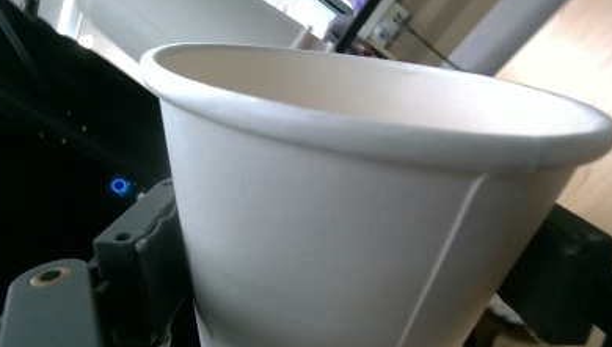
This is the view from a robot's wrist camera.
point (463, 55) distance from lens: 214.3 cm.
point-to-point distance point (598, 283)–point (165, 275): 8.6 cm.
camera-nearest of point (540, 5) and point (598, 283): Point (598, 283).
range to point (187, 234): 6.8 cm.
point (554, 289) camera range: 6.7 cm.
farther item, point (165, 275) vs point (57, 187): Point (57, 187).
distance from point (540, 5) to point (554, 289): 218.6 cm.
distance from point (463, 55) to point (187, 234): 243.4 cm.
